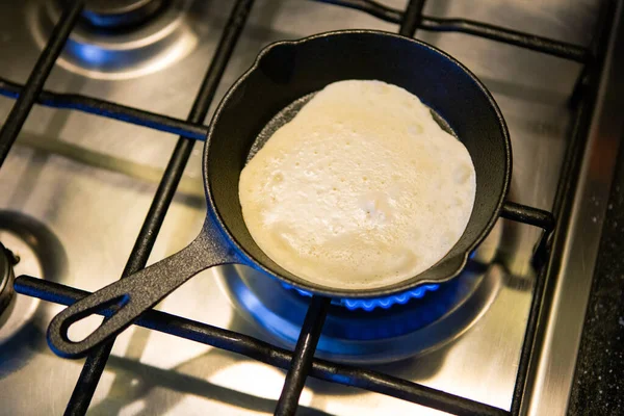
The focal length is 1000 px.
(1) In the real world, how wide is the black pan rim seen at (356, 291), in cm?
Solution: 14.7 cm
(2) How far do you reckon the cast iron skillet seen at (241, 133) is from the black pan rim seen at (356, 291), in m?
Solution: 0.133 m
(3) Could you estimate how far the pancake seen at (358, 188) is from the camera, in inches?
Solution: 21.5 in
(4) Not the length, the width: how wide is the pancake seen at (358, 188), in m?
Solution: 0.128 m
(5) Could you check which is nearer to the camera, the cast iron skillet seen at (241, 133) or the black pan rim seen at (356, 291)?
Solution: The black pan rim
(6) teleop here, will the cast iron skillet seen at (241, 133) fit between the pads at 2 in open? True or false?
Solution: False
